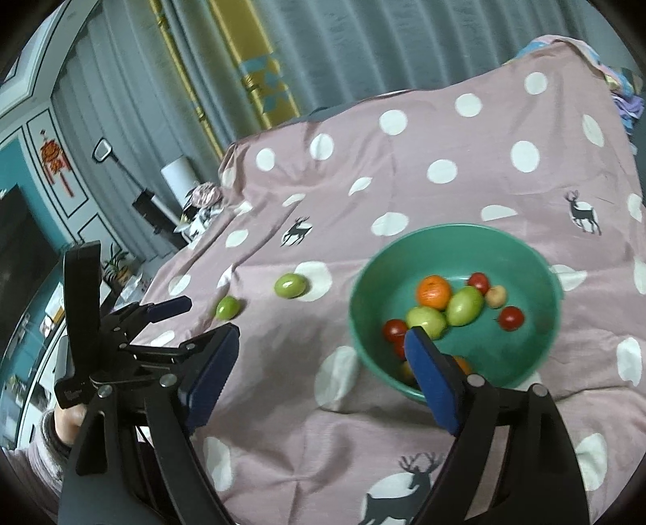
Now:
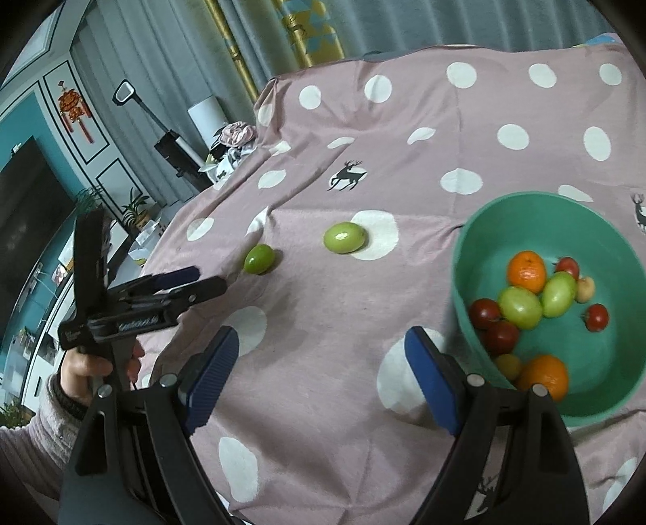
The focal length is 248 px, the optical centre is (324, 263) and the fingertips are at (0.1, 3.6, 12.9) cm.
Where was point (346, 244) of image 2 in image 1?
[291, 290]
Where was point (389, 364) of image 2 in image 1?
[322, 374]
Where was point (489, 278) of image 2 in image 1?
[402, 301]
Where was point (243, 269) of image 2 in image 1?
[216, 316]
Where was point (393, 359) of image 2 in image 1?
[324, 370]
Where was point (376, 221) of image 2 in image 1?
[313, 270]
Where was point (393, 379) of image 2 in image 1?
[324, 384]
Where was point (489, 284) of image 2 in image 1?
[402, 306]
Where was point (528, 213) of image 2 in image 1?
[430, 245]
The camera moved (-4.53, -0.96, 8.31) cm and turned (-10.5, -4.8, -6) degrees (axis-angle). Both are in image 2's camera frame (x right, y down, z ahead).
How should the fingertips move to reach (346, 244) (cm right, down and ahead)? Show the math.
Match in image 1: (291, 290)
Lens distortion: small
Corrected for the turn = (291, 290) rotated by (10.5, 4.8, 6) degrees = (312, 242)
Parallax in x = 312 − 346 = -34 px
Pixels from centre = 312 − 324 = -12 px
Depth = (focal length × move right − pixels from centre × move ahead) ÷ parallax = (248 × (-4.53) − (-12) × 8.31) ÷ (-34) = (-1123.44 − (-99.72)) ÷ (-34) = -1023.72 ÷ (-34) = 30.1 cm
Right of the camera = (x − centre x) × depth ÷ focal length = (346 − 324) × 30.1 ÷ 248 = 2.7 cm
Down from the camera = (y − centre y) × depth ÷ focal length = (244 − 263) × 30.1 ÷ 248 = -2.3 cm
Offset = (right, down, depth) − fingertips = (2.7, -2.3, 30.1) − (0.1, 3.6, 12.9) = (2.6, -5.9, 17.2) cm
If I closed now, would that point be between the fingertips? no
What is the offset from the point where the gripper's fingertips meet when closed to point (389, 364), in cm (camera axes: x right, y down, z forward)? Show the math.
Match in image 1: (322, 374)
Lens distortion: too large to triangulate
Estimated depth ≈ 19.0 cm
Right of the camera ≈ 5.3 cm
Down from the camera ≈ 8.4 cm
Offset = (right, down, depth) − fingertips = (5.3, 8.4, 19.0) − (0.1, 3.6, 12.9) = (5.2, 4.8, 6.1) cm
If I closed now, would that point be between the fingertips? no
